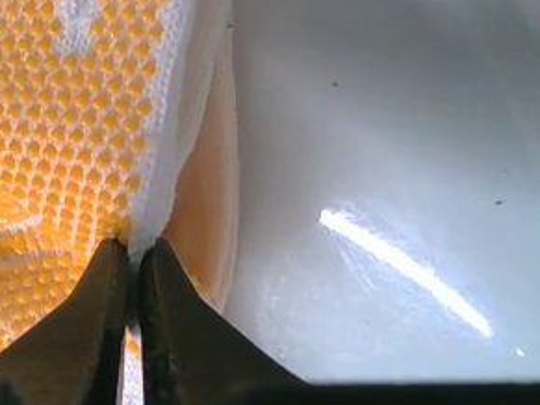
Pixel <64, 311> lies at roughly 10.0 cm from the camera.
Pixel <60, 116> and pixel <351, 327> differ in depth, and the closer of them is pixel <60, 116>.
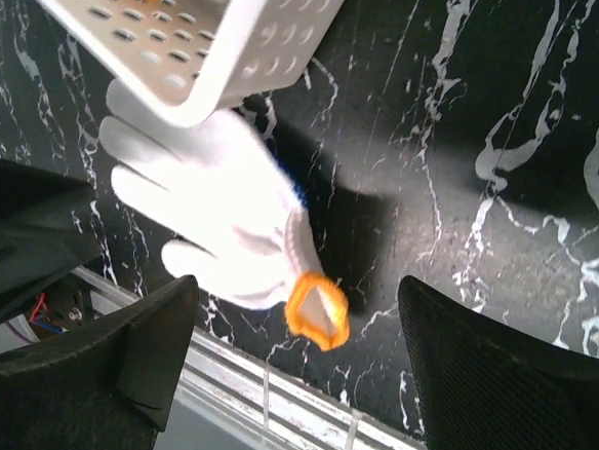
Pixel <311, 421> lies at roughly 29.0 cm from the camera.
Pixel <395, 348> and pixel <80, 247> differ in depth, and the closer of them is pixel <80, 247>.
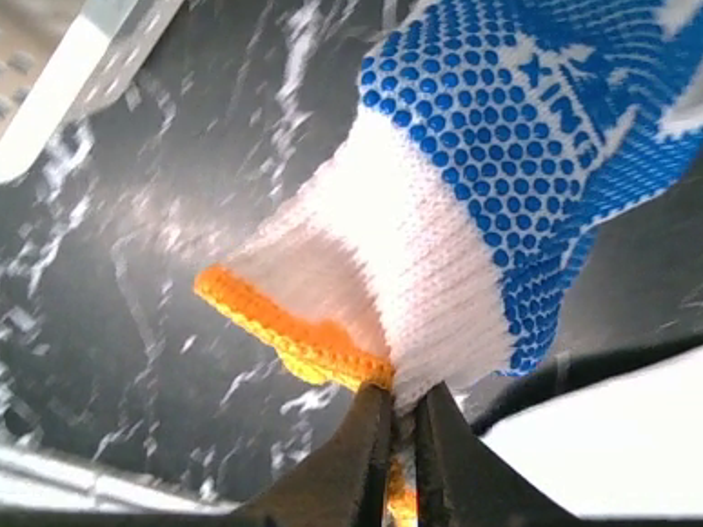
Pixel <591, 29> lies at roughly 15.2 cm from the camera.
Pixel <258, 124> and pixel <404, 209> differ in depth, and the closer of them is pixel <404, 209>.
